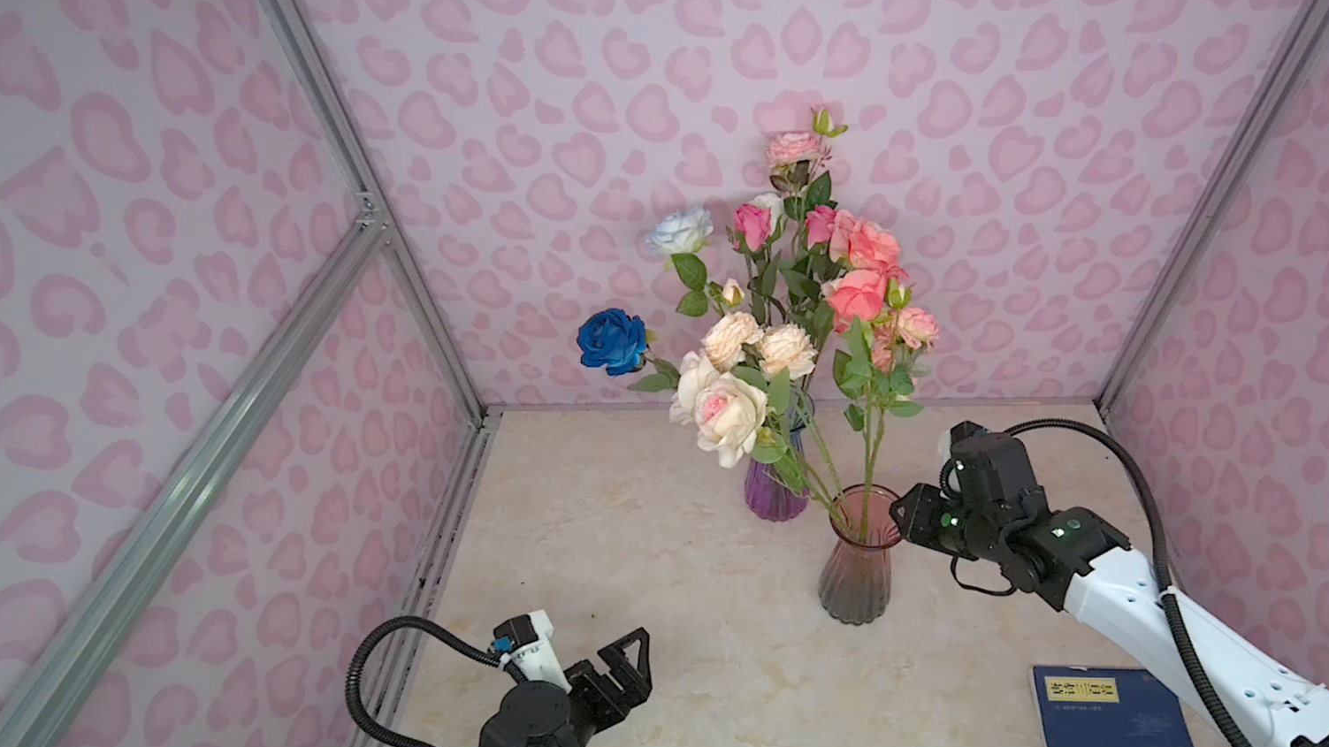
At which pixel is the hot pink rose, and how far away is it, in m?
(818, 223), 0.828 m
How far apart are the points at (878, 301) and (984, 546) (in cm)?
28.7
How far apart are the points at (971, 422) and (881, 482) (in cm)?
14.0
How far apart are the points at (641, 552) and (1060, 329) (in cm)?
80.7
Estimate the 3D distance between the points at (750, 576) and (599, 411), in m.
0.453
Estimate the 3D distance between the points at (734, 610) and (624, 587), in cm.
17.3
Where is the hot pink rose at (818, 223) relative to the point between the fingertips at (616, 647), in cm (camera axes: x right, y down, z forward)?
23.7, -51.1, 7.1
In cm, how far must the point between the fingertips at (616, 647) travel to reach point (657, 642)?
19.8
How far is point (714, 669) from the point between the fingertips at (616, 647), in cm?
20.2
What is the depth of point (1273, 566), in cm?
89.2
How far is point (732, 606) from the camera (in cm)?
97.3
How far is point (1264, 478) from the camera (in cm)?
90.9
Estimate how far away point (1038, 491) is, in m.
0.611
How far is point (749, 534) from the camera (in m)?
1.062
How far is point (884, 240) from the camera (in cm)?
74.9
